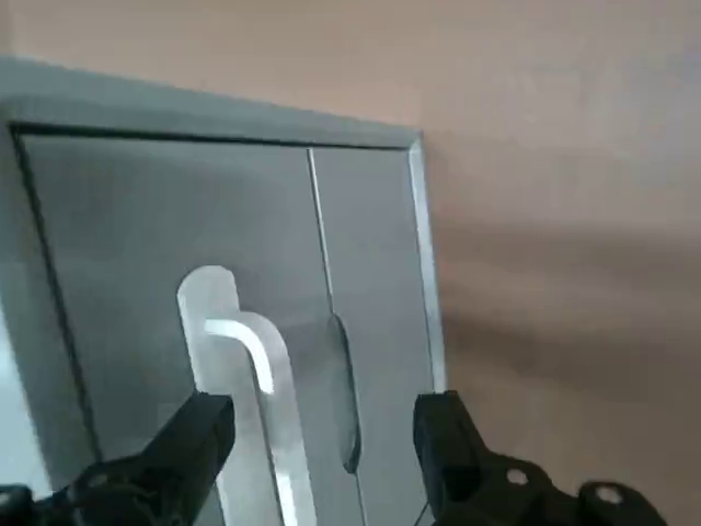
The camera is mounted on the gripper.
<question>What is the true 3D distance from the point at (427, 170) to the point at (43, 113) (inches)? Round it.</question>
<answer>12 in or so.</answer>
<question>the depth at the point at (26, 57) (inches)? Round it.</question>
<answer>I'd estimate 26 in.</answer>
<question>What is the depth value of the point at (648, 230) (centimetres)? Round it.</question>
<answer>Approximately 31 cm.</answer>
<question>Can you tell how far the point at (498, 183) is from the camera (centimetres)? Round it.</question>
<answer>About 35 cm from the camera.</answer>
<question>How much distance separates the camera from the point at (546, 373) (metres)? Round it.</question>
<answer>It's roughly 0.37 m from the lens.</answer>
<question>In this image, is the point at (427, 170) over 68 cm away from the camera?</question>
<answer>no</answer>
